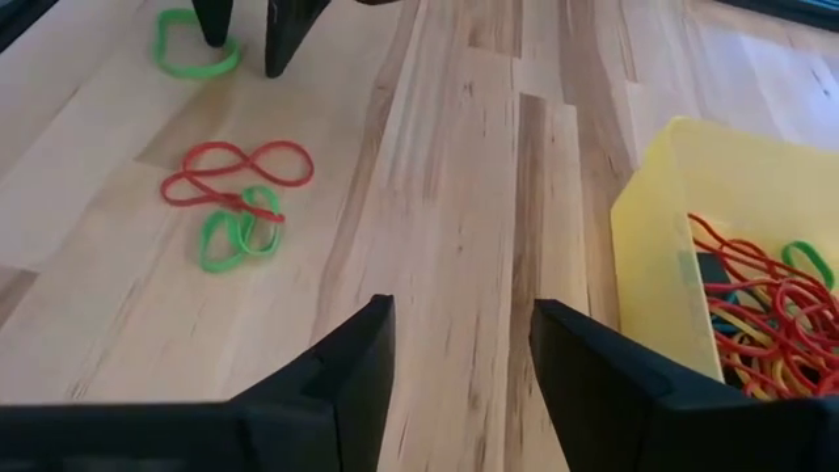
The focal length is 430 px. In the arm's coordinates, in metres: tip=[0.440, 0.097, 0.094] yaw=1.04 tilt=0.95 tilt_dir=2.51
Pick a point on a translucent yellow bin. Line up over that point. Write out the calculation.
Translucent yellow bin: at (755, 182)
Where the gripper would land: (420, 399)
Gap right in the image ≈ 0.196 m
Gap up in the image ≈ 0.121 m
Image right, in the arm's axes = (cos(yaw), sin(yaw)) = (cos(1.04), sin(1.04)) = (0.506, 0.862)
Image up, in the arm's axes = (-sin(yaw), cos(yaw)) = (-0.862, 0.506)
Move = gap right * image right + gap up * image up = 0.196 * (0.506, 0.862) + 0.121 * (-0.862, 0.506) = (-0.005, 0.230) m
Goal = tip + move = (0.440, 0.097) + (-0.005, 0.230) = (0.435, 0.327) m
Distance to move = sqrt((-0.005)^2 + 0.230^2) = 0.230 m
Lined up before moving (within 0.02 m)? 0.230 >= 0.02, so no
